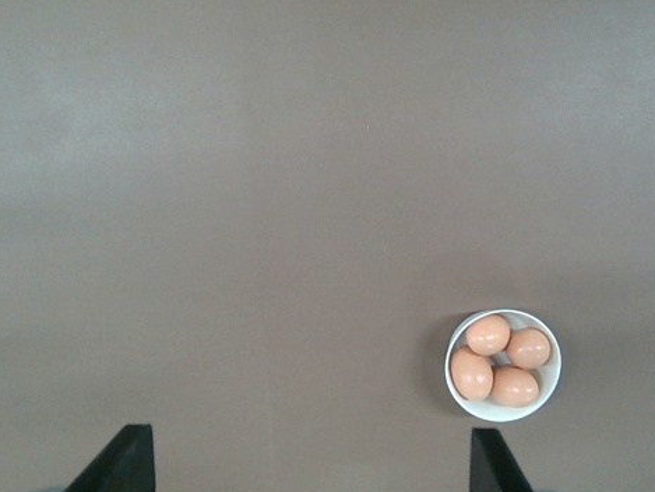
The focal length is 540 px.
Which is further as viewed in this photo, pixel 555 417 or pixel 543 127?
pixel 555 417

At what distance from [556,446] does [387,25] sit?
49.2cm

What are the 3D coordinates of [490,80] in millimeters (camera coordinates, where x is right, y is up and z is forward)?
(168, 170, 545)

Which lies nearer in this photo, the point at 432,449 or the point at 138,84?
the point at 138,84

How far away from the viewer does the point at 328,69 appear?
550 millimetres

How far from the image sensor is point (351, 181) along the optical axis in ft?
1.853

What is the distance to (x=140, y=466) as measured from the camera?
0.144 m

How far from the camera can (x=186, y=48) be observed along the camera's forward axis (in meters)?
0.553

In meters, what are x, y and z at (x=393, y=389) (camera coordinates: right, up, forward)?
(0.073, -0.158, 0.593)

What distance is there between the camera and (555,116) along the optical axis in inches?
21.56

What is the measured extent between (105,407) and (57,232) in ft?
0.651

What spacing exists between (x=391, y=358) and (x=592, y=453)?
25.4 cm

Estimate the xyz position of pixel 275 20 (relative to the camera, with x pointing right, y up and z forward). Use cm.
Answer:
(-5.2, 22.8, 54.6)

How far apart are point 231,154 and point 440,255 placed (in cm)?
24.4

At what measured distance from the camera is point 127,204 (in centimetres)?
57.7

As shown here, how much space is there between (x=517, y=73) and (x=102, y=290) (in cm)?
49.3

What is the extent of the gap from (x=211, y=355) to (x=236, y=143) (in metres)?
0.230

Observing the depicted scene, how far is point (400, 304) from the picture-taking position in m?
0.580

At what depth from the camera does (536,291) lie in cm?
57.3

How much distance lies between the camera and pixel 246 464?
61.1cm
